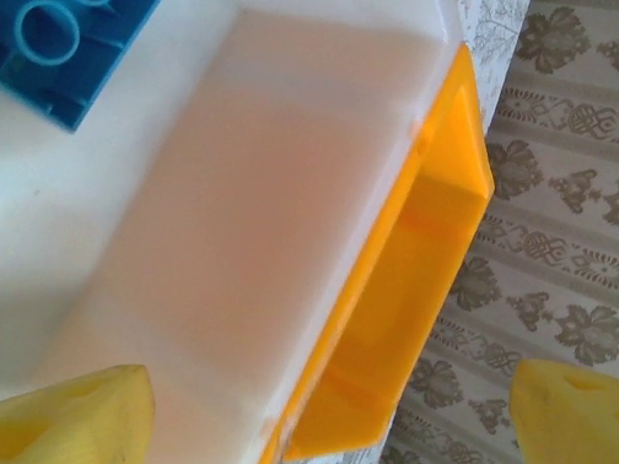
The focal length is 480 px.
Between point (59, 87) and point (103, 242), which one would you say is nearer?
point (59, 87)

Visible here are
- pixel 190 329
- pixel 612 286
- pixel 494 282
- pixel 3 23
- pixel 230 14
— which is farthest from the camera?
pixel 494 282

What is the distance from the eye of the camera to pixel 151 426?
0.320 feet

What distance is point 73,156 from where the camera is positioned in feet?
0.447

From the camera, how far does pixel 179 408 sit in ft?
0.423

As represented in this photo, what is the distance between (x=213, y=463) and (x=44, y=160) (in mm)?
91

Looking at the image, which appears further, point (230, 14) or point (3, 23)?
point (230, 14)

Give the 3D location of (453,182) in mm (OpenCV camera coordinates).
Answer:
(70, -24, 231)

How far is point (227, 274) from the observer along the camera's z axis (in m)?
0.136

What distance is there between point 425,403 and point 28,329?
21.20 inches

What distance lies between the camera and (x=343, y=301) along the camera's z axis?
0.130 m

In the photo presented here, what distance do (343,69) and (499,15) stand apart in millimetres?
317

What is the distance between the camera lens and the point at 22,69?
10.2cm

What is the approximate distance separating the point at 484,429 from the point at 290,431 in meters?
0.502

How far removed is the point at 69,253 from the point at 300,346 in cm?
7.8

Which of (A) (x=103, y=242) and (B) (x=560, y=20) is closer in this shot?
(A) (x=103, y=242)

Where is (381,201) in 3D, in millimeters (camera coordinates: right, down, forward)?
(20, -8, 131)

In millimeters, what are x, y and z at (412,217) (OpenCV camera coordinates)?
(53, -7, 244)

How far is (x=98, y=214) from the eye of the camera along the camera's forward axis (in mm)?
150

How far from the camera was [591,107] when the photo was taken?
46.2cm

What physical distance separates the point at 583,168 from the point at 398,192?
424 mm

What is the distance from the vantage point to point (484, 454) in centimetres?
55.9

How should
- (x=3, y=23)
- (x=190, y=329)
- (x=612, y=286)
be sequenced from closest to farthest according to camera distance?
(x=3, y=23) < (x=190, y=329) < (x=612, y=286)
